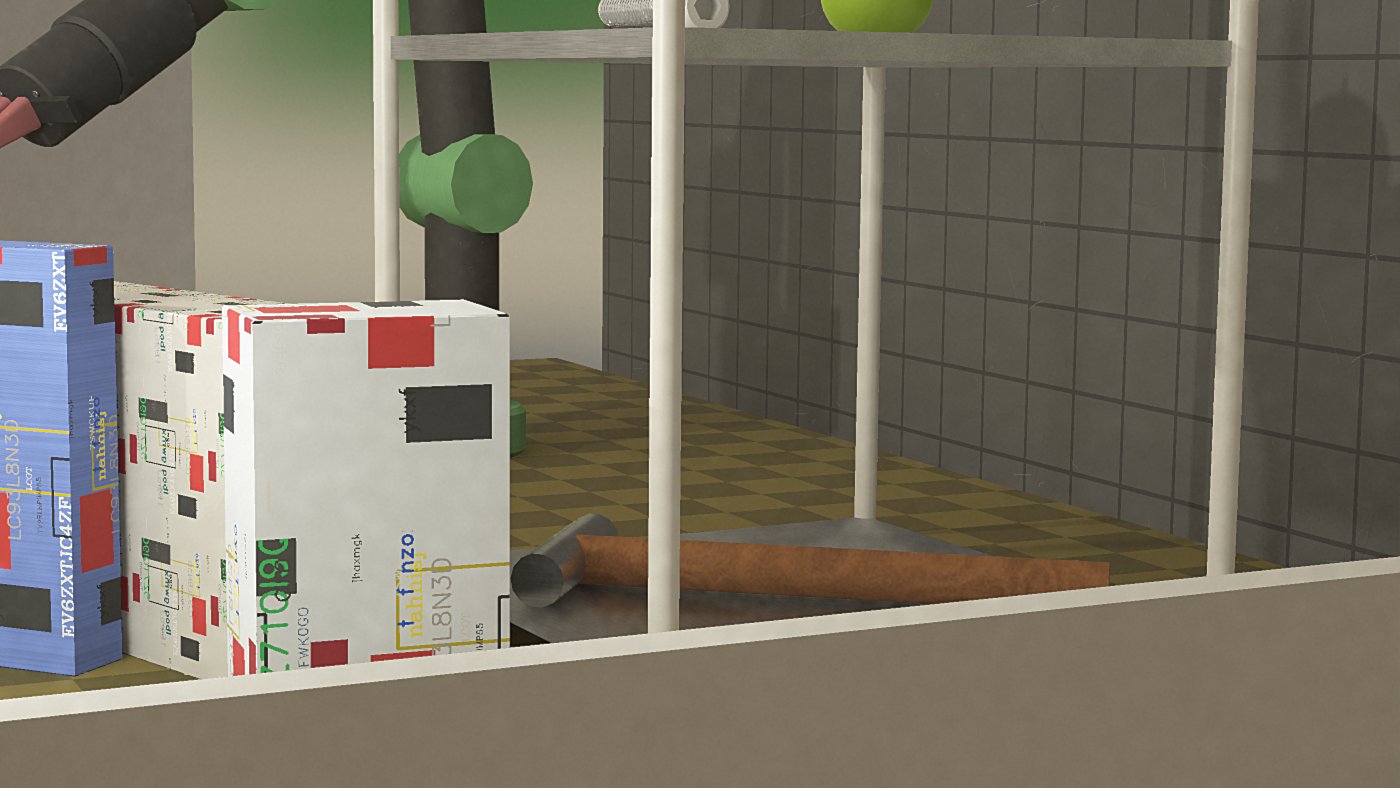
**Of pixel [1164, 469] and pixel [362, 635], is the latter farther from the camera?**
no

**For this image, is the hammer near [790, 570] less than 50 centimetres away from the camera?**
no

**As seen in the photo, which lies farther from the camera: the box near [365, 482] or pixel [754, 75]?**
That's pixel [754, 75].

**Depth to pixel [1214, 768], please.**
Looks like 72.5 centimetres.

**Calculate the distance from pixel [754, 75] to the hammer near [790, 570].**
It's about 89.9 centimetres.

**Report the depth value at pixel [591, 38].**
It's roughly 99.1 centimetres from the lens.

